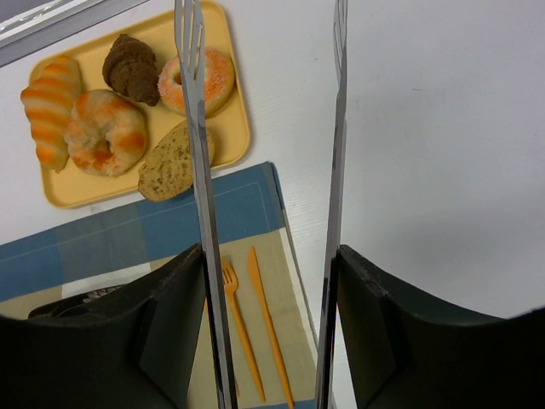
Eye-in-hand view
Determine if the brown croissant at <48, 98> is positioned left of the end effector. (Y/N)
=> Y
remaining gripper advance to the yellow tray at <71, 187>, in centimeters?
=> 24 cm
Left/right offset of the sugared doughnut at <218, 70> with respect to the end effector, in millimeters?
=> left: 62 mm
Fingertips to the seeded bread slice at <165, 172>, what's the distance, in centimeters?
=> 28 cm
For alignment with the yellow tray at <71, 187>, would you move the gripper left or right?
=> left
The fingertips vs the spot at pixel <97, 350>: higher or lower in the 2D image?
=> higher
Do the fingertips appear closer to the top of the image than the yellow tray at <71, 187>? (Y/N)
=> N
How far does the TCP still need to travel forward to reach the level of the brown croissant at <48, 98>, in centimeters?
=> 30 cm
